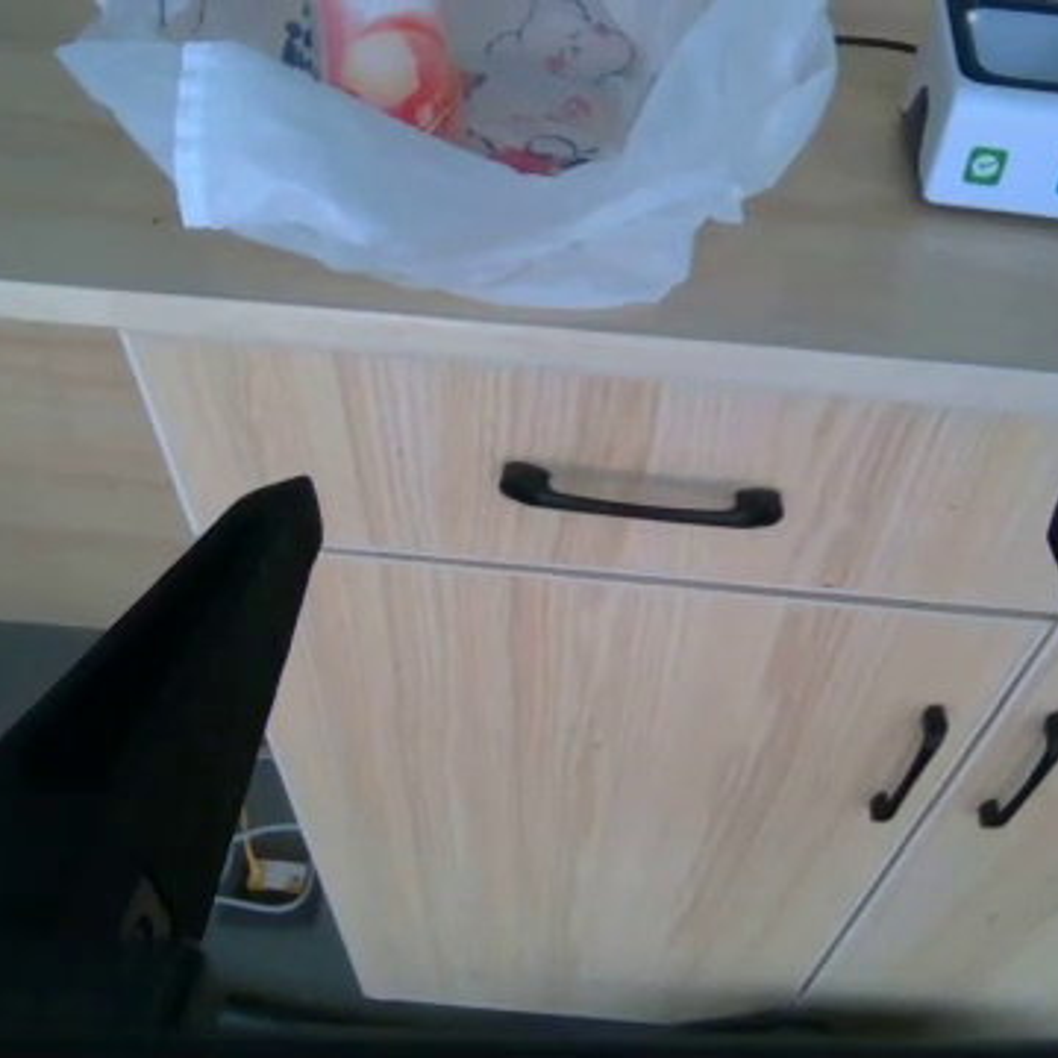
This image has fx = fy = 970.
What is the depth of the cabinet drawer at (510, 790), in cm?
68.2
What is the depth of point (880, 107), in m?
0.540
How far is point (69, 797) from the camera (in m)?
0.077
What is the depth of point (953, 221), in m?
0.470
